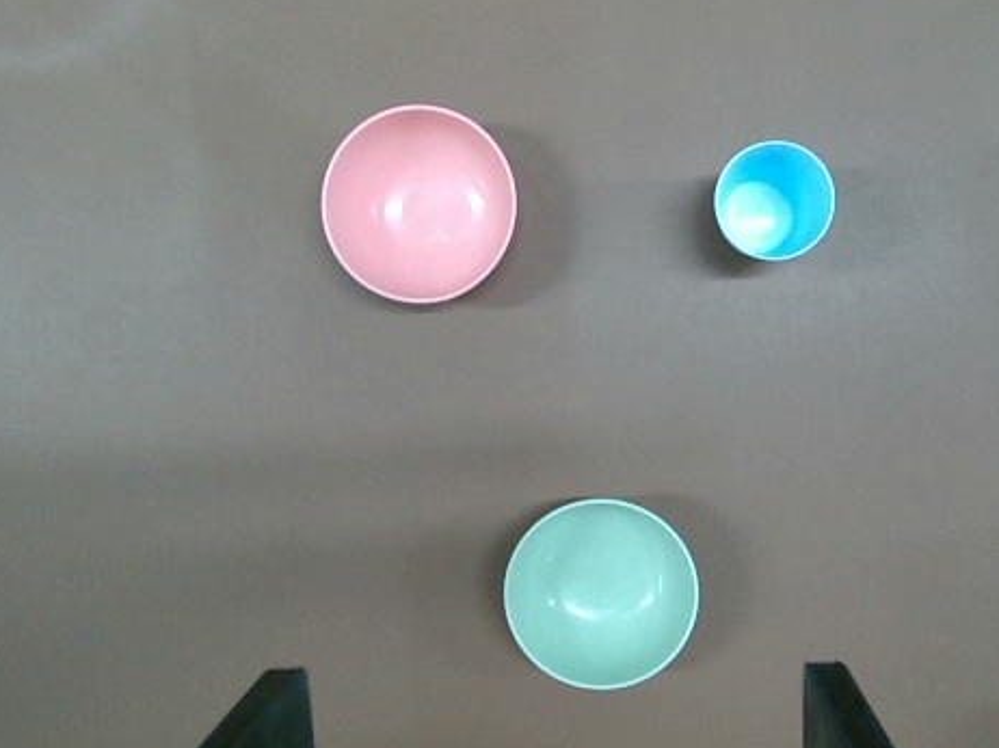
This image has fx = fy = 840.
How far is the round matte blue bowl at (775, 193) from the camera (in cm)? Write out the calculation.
Real size: about 8.5 cm
Opposite edges: (775, 141), (775, 260)
Size in pixels = 260 - 141 = 119 px
Depth = focal length * real size / size in pixels = 840 * 8.5 / 119 = 60.0 cm
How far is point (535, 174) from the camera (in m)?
0.62
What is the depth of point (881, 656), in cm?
62.9
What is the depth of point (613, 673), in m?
0.61
